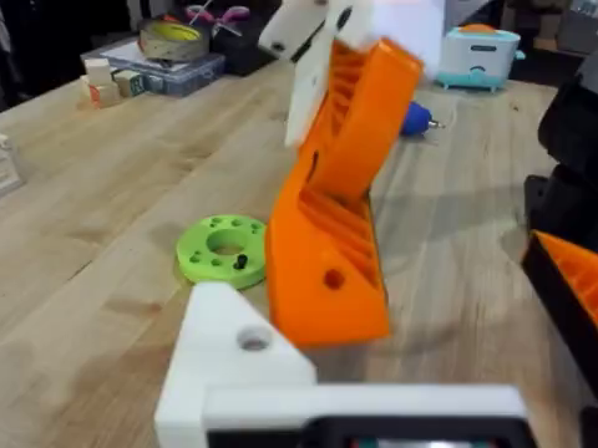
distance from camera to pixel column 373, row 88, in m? It's roughly 0.15 metres from the lens.
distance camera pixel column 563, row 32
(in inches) It's about 68 inches away.
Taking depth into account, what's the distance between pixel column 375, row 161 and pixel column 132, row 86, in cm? About 63 centimetres apart.
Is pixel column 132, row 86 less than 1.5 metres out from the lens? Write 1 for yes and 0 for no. 1
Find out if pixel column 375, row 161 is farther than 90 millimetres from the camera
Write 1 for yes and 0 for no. 1
